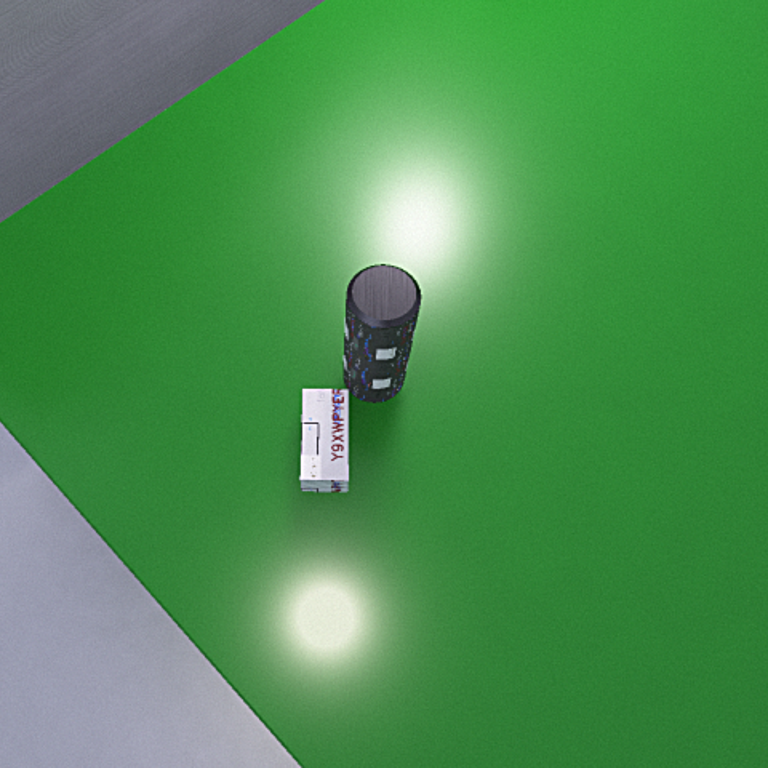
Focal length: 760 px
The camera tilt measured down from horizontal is 64°.
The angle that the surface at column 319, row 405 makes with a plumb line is 90°.
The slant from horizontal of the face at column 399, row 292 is 0°.
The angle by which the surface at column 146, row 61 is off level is 90°.
